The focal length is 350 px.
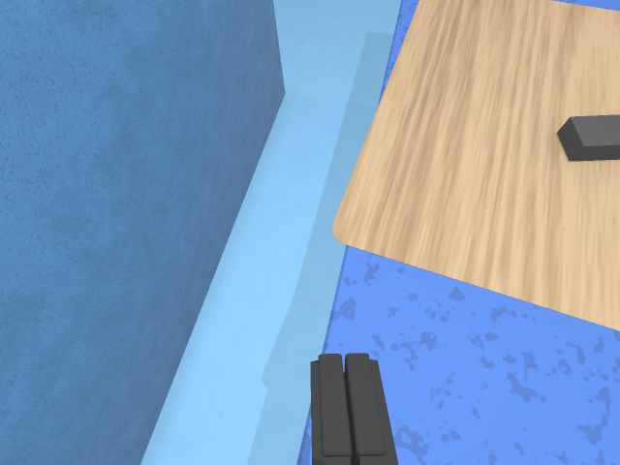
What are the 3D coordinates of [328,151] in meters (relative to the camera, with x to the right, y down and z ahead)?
(0.057, -0.245, 1.066)

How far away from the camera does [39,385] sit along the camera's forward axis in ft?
1.416

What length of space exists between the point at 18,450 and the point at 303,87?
1.126 meters

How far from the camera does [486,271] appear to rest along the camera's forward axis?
23.2 centimetres

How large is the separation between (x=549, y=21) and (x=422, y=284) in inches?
12.14

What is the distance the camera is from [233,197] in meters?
0.925

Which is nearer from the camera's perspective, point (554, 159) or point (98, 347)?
point (554, 159)

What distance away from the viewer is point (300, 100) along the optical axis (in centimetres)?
116.8

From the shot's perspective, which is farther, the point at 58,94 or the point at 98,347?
the point at 98,347

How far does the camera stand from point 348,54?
4.133 feet

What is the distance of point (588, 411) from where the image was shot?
0.194m

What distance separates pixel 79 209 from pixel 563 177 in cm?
50.6

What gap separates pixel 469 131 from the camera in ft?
0.937

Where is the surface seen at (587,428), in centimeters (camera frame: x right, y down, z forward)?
(15.0, 10.6, 19.0)

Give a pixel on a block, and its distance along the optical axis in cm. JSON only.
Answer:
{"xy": [591, 138], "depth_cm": 25.6}

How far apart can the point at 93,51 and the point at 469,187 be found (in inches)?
17.21

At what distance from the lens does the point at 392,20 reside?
1.336 meters

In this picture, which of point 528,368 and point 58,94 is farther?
point 58,94
